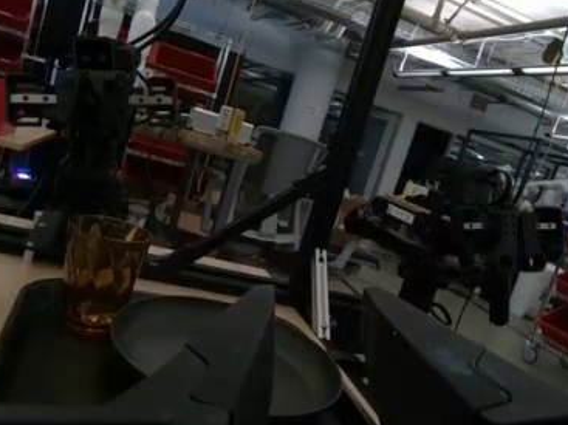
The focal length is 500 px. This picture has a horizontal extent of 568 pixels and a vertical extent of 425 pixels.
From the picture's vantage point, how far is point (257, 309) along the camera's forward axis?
91 mm

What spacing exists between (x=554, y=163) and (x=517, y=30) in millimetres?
1179

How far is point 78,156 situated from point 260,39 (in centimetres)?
434.6

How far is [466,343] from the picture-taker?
0.077m

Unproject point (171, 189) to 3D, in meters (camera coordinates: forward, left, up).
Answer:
(2.993, 0.673, 0.137)

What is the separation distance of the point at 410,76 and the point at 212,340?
496.5 cm

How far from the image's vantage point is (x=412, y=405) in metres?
0.077

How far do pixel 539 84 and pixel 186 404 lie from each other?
5.388 metres

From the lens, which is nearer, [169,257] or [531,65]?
[169,257]

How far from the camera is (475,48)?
15.523 ft

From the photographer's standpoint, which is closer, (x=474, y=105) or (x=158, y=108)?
(x=158, y=108)

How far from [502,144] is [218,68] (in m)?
2.637

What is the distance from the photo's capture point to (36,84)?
566 millimetres

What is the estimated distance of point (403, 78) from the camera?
473.3cm

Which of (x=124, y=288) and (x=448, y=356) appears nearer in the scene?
(x=448, y=356)

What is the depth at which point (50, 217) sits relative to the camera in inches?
28.76

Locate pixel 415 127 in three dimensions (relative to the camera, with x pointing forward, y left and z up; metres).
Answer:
(4.768, -1.242, 0.801)

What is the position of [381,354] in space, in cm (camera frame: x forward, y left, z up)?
(8.9, -1.8, -2.6)

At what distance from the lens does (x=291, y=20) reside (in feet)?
15.794

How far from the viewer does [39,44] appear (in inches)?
142.29

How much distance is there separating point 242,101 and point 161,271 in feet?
13.571

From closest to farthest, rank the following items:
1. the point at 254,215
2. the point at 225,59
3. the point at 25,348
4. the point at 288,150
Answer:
the point at 25,348 < the point at 254,215 < the point at 288,150 < the point at 225,59

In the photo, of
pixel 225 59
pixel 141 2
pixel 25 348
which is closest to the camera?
pixel 25 348
